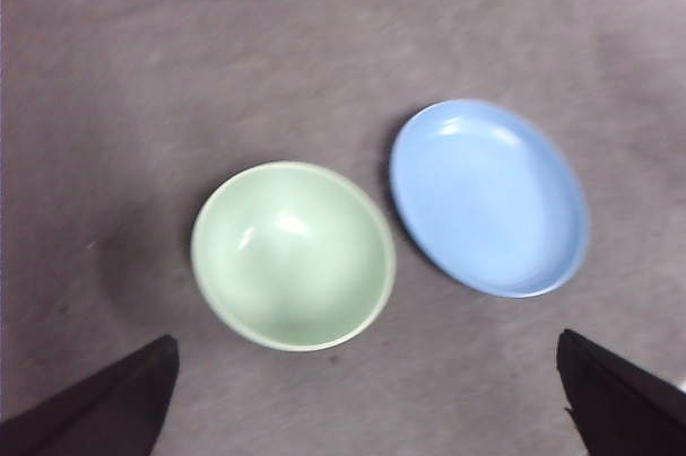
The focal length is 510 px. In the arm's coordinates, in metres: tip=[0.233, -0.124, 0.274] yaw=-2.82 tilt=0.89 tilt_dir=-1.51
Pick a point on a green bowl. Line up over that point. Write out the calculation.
Green bowl: at (295, 262)
Spot straight below the gripper: (255, 445)
Offset right in the picture ≈ 0.015 m
Offset up in the picture ≈ 0.128 m
Picture right, in the arm's axes = (cos(yaw), sin(yaw)) = (cos(-2.82), sin(-2.82)) = (-0.949, -0.316)
Picture up, in the arm's axes = (-sin(yaw), cos(yaw)) = (0.316, -0.949)
Move = offset right * picture right + offset up * picture up = 0.015 * (-0.949, -0.316) + 0.128 * (0.316, -0.949) = (0.026, -0.126) m
New position = tip + move = (0.233, -0.124) + (0.026, -0.126) = (0.259, -0.250) m
Length of the move = sqrt(0.026^2 + (-0.126)^2) = 0.129 m
Lined up before moving (within 0.02 m)? 0.129 >= 0.02, so no
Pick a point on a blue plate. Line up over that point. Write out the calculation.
Blue plate: at (491, 200)
Spot straight below the gripper: (255, 445)
Offset right in the picture ≈ 0.198 m
Offset up in the picture ≈ 0.219 m
Picture right, in the arm's axes = (cos(yaw), sin(yaw)) = (cos(-2.82), sin(-2.82)) = (-0.949, -0.316)
Picture up, in the arm's axes = (-sin(yaw), cos(yaw)) = (0.316, -0.949)
Move = offset right * picture right + offset up * picture up = 0.198 * (-0.949, -0.316) + 0.219 * (0.316, -0.949) = (-0.119, -0.270) m
New position = tip + move = (0.233, -0.124) + (-0.119, -0.270) = (0.114, -0.394) m
Length of the move = sqrt((-0.119)^2 + (-0.270)^2) = 0.295 m
Lined up before moving (within 0.02 m)? 0.295 >= 0.02, so no
